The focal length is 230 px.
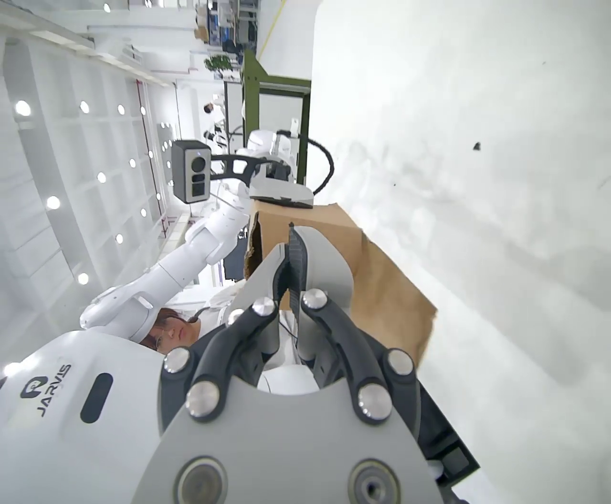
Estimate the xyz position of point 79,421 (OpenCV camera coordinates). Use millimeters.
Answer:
(-277, 225, 250)

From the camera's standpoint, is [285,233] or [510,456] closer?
[285,233]

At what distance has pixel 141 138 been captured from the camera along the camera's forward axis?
556.8 centimetres

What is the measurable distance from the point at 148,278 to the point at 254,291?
1.811 ft

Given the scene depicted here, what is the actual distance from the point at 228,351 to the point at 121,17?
5788 mm

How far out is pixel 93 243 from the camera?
4.09 m

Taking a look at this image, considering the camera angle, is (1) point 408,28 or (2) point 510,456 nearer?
(2) point 510,456

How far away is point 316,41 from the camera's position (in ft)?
1.75

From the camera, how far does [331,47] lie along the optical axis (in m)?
0.47

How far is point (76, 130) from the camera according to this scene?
12.203 ft

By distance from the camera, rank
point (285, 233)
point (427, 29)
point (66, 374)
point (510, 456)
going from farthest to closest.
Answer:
point (66, 374) > point (427, 29) > point (510, 456) > point (285, 233)

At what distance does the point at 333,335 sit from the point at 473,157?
24.3cm

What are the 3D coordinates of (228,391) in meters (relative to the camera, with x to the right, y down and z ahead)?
(-0.019, 0.040, 0.059)

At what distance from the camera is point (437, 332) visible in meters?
0.28

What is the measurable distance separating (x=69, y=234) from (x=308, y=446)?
5.47 m

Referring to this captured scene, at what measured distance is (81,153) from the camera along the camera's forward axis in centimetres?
383.2

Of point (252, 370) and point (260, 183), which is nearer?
point (252, 370)

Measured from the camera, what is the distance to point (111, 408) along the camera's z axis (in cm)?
28.4

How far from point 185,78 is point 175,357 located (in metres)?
7.25

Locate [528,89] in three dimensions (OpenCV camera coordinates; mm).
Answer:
(182, -121, 161)

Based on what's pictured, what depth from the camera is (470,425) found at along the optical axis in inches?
9.22

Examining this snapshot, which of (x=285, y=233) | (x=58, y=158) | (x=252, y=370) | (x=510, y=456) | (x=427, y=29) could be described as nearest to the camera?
(x=252, y=370)

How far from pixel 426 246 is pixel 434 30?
9.82 inches
